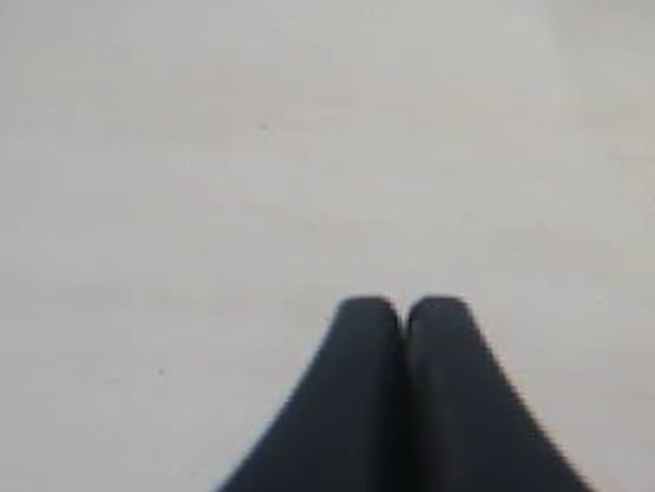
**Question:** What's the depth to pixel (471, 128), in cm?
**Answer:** Estimated at 52.3cm.

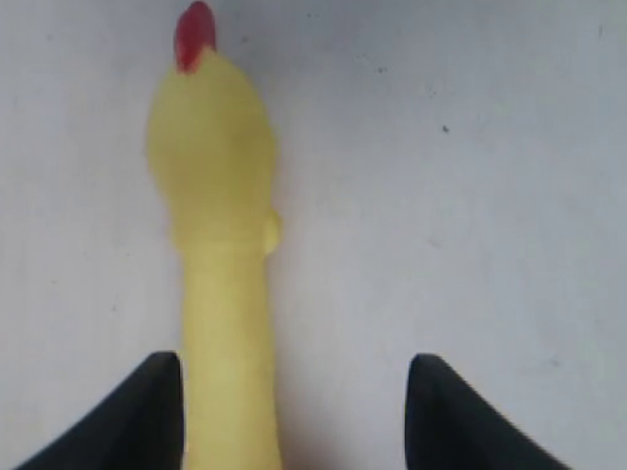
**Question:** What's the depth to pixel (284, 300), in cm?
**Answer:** Estimated at 20.7cm.

